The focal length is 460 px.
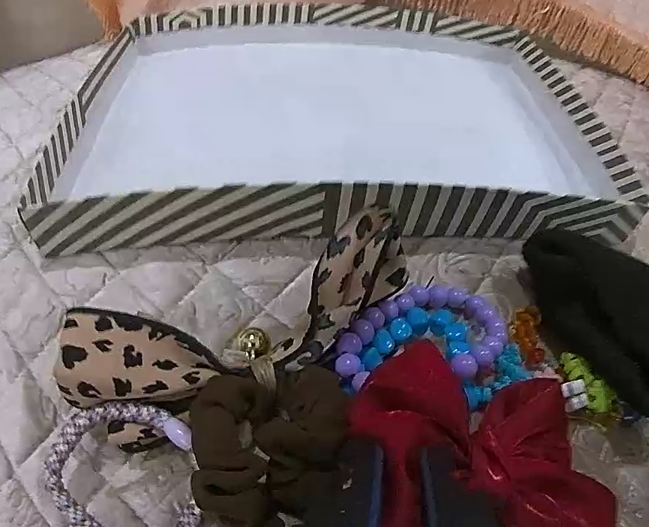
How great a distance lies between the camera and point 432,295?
194 millimetres

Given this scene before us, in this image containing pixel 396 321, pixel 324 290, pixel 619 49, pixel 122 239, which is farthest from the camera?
pixel 619 49

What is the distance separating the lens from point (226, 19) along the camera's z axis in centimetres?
33.6

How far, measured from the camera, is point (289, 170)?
0.251 meters

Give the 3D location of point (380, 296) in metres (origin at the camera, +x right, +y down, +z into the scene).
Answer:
(0.022, 0.013, 0.181)

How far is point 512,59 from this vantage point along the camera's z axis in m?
0.366

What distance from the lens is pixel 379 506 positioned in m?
0.083

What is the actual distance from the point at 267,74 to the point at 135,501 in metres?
0.285

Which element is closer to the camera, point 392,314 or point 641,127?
point 392,314

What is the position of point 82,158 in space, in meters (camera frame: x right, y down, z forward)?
(-0.148, -0.069, 0.252)

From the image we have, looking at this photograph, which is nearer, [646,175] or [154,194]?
[154,194]

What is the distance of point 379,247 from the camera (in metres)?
0.161

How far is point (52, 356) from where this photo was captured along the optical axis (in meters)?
0.176

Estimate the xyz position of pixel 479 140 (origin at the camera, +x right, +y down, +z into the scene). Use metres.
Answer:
(0.098, -0.084, 0.287)

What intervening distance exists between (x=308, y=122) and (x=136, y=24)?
0.623 feet

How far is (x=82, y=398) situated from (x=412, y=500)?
110mm

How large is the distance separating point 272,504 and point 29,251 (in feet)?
0.617

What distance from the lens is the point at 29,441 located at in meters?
0.150

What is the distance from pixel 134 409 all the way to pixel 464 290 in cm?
14.5

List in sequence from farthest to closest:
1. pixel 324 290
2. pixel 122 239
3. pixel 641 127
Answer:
pixel 641 127 → pixel 122 239 → pixel 324 290

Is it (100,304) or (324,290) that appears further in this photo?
(100,304)

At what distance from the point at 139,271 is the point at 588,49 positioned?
0.498m

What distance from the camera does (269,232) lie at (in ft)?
0.703
